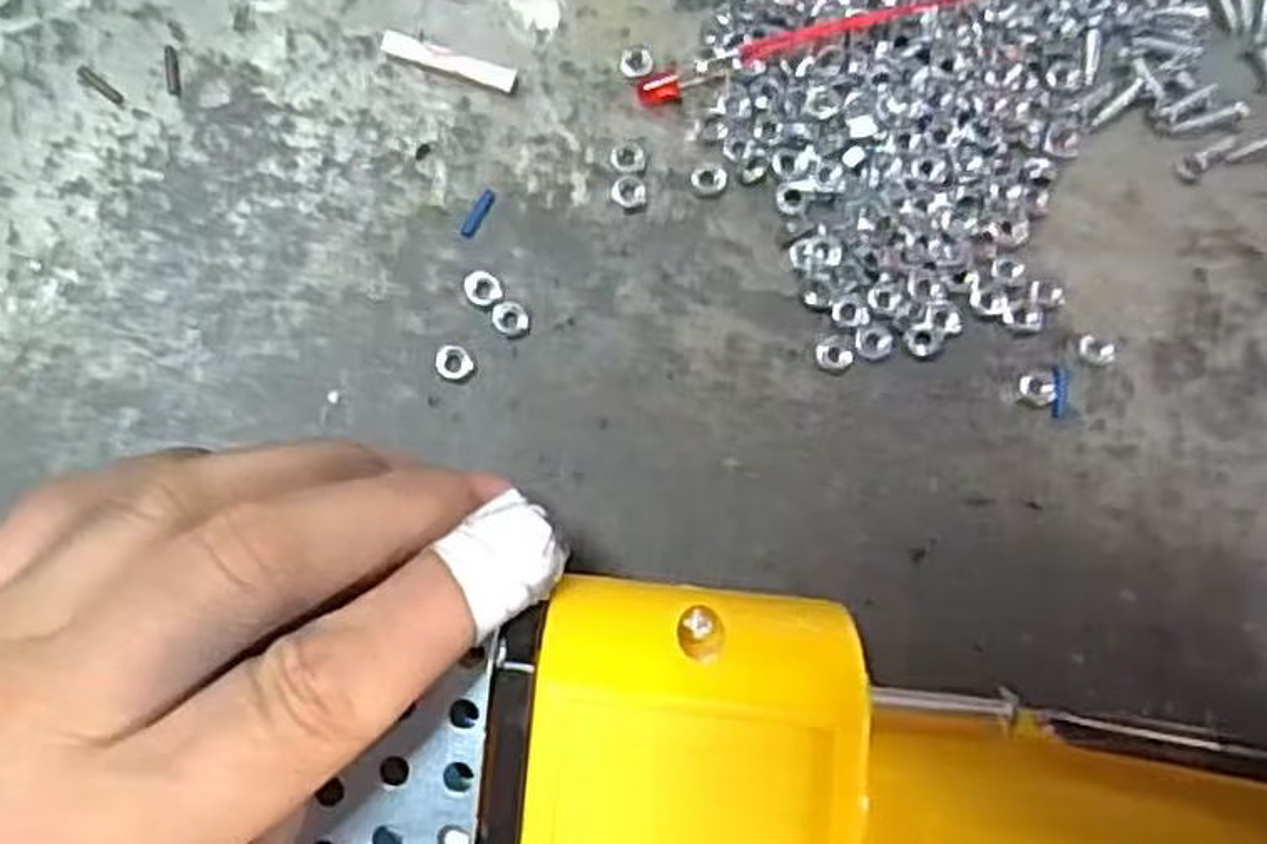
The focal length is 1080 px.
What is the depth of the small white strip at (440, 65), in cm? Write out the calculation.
Opposite edges: (380, 41), (516, 84)
Real size ≈ 2.9 cm
Size in the image = √((516 − 380)² + (84 − 41)²) = 143 px
Depth = focal length × real size / size in the image = 1080 × 2.9 / 143 = 21.9 cm
